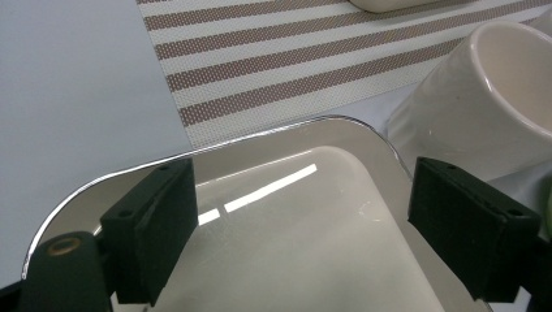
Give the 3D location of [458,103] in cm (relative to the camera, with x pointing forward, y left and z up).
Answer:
(11.7, -7.6, 2.2)

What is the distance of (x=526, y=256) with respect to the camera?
64mm

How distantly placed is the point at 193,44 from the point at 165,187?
0.121 meters

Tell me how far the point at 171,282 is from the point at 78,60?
12.4 centimetres

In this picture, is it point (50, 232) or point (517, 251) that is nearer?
point (517, 251)

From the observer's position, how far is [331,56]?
0.621 ft

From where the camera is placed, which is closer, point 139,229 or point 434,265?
point 139,229

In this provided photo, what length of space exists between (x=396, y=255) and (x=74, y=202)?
0.142 metres

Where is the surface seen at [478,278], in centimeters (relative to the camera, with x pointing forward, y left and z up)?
(7.0, -5.0, -3.1)

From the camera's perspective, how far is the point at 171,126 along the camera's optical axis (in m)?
0.144

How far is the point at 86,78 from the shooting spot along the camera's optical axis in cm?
14.5

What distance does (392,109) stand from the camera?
182 mm

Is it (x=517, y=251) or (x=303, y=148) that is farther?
(x=303, y=148)

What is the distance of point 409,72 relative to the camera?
20.0 centimetres

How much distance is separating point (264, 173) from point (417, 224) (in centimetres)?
7.4

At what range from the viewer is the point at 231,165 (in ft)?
0.462

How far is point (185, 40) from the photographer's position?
0.168m
